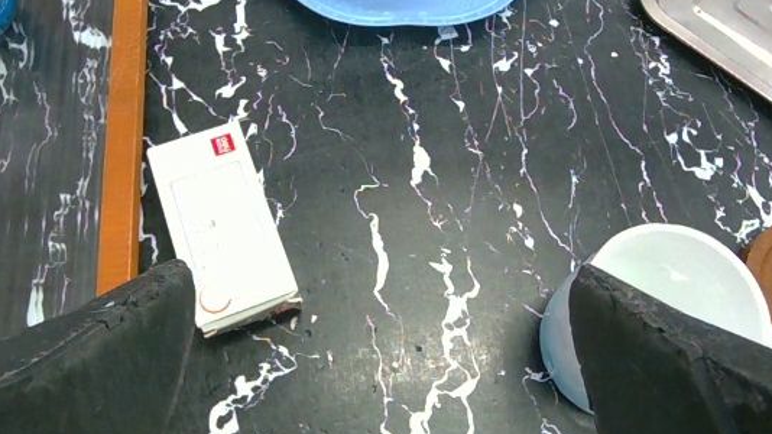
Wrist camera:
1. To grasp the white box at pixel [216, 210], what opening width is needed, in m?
0.053 m.
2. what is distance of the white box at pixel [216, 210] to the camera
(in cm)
34.4 cm.
